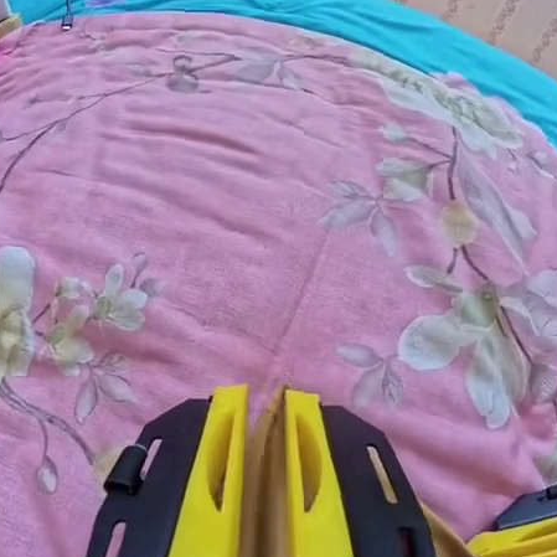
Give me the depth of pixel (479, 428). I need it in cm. ~15.8cm
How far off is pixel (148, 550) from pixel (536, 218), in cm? ~32.8cm
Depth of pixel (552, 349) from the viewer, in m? ~0.192m
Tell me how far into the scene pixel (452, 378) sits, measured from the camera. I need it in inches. ~6.8in
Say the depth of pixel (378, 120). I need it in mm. ~272mm
